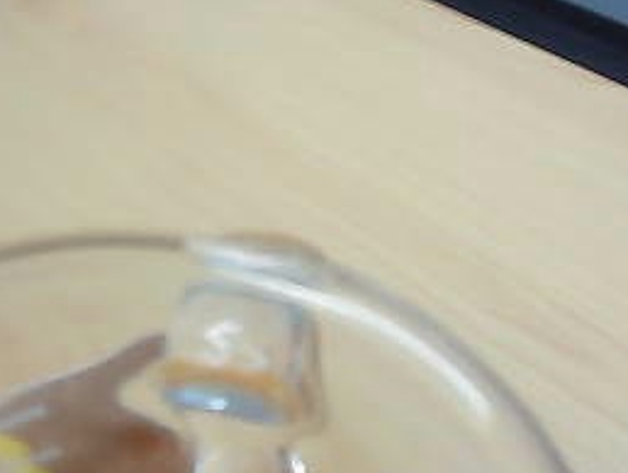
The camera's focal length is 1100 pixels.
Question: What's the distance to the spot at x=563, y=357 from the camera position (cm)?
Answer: 47.9 centimeters

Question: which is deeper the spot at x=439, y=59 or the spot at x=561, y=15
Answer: The spot at x=561, y=15

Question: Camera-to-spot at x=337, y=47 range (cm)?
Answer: 68.6 centimeters

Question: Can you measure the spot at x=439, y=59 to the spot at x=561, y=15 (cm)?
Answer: 141.8 centimeters

